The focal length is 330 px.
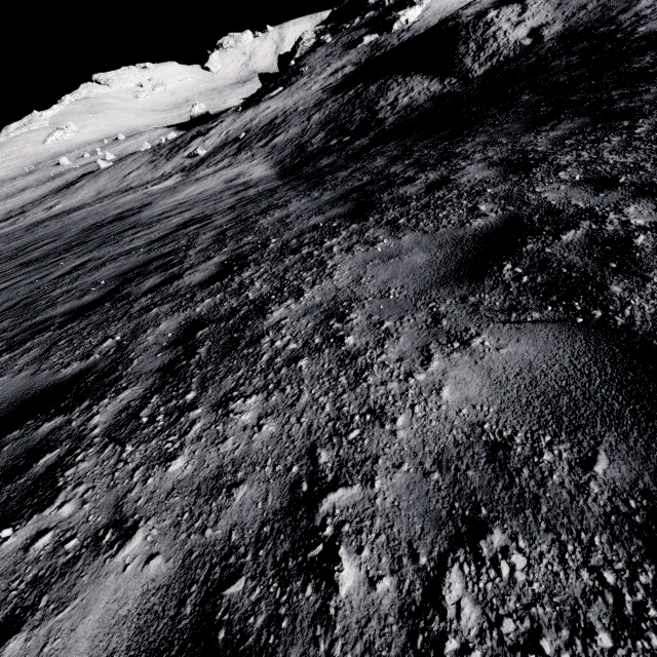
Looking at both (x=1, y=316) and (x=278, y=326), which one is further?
(x=1, y=316)

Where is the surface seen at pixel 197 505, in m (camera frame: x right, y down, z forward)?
(-0.59, 0.80, 1.49)

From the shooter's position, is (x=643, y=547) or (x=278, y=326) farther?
(x=278, y=326)

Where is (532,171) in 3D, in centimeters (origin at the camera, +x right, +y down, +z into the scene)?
(246, -189, 397)

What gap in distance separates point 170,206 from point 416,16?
3911 cm

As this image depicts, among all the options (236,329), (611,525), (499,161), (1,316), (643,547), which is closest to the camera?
(643,547)

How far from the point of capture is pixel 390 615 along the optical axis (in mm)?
998

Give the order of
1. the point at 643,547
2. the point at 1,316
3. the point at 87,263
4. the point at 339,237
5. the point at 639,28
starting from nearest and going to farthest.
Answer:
the point at 643,547 → the point at 339,237 → the point at 1,316 → the point at 87,263 → the point at 639,28

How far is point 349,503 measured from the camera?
131cm

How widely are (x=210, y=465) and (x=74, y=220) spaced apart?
2351 centimetres

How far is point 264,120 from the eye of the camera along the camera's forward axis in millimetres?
28031

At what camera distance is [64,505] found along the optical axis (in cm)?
171

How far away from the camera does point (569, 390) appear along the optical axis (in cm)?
145

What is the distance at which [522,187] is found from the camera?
363 centimetres

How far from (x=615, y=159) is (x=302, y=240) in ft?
11.8

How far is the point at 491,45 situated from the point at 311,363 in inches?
867

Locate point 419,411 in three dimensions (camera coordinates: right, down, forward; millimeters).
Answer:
(438, 398, 1582)

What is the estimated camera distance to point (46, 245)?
1330 cm

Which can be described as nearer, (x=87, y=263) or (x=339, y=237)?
(x=339, y=237)

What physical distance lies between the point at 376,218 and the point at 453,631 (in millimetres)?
4051

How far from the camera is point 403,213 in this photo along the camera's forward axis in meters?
4.09

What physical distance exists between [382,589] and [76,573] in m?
1.29

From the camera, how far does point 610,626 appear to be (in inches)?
33.8
